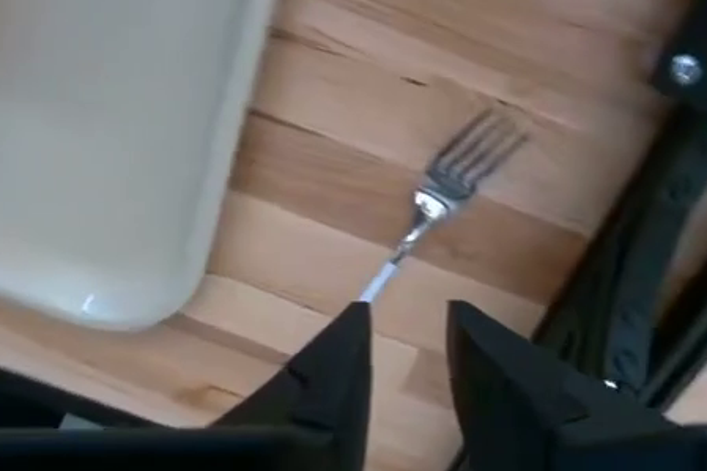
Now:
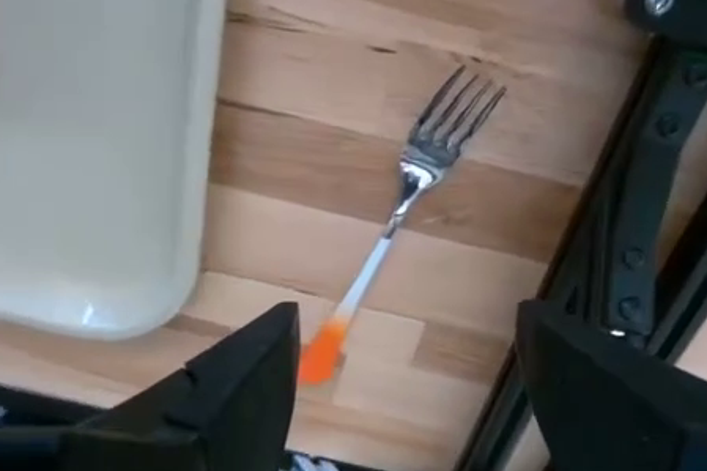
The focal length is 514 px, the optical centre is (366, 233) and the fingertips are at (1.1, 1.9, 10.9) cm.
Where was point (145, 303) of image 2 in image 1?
[147, 298]
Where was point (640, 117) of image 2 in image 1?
[653, 178]
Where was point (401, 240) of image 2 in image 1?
[407, 267]
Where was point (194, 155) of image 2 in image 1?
[217, 160]
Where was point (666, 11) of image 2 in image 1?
[693, 83]
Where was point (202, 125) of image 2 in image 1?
[229, 131]
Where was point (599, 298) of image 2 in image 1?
[595, 348]
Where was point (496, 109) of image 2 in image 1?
[516, 152]
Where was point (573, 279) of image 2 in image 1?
[570, 326]
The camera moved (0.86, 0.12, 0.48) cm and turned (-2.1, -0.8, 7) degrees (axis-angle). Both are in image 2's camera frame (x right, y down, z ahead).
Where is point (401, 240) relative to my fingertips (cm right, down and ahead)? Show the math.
Match in image 1: (407, 267)
Lens distortion: small
With the camera's turn undone = (407, 267) rotated by (2.1, 0.8, -7) degrees = (417, 243)
Disparity in x = 417 − 401 = 16 px
Pixels from centre = 417 − 366 = 51 px
Depth = (focal length × move right − pixels from centre × move ahead) / disparity = (514 × 0.86 − 51 × 0.48) / 16 = (442.04 − 24.48) / 16 = 417.56 / 16 = 26.1 cm
Right of the camera = (x − centre x) × depth / focal length = (401 − 366) × 26.1 / 514 = 1.8 cm
Down from the camera = (y − centre y) × depth / focal length = (240 − 233) × 26.1 / 514 = 0.4 cm
From the fingertips = (right, down, depth) − fingertips = (1.8, 0.4, 26.1) − (1.1, 1.9, 10.9) = (0.7, -1.5, 15.2) cm
Would the fingertips close on that exact spot? no
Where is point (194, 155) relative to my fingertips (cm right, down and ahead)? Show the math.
Match in image 1: (217, 160)
Lens distortion: small
With the camera's turn undone = (217, 160) rotated by (2.1, 0.8, -7) degrees = (215, 159)
Disparity in x = 215 − 194 = 21 px
Pixels from centre = 215 − 366 = -151 px
Depth = (focal length × move right − pixels from centre × move ahead) / disparity = (514 × 0.86 − (-151) × 0.48) / 21 = (442.04 − (-72.48)) / 21 = 514.52 / 21 = 24.5 cm
Right of the camera = (x − centre x) × depth / focal length = (194 − 366) × 24.5 / 514 = -8.2 cm
Down from the camera = (y − centre y) × depth / focal length = (155 − 233) × 24.5 / 514 = -3.7 cm
From the fingertips = (right, down, depth) − fingertips = (-8.2, -3.7, 24.5) − (1.1, 1.9, 10.9) = (-9.3, -5.6, 13.6) cm
Would the fingertips close on that exact spot? no
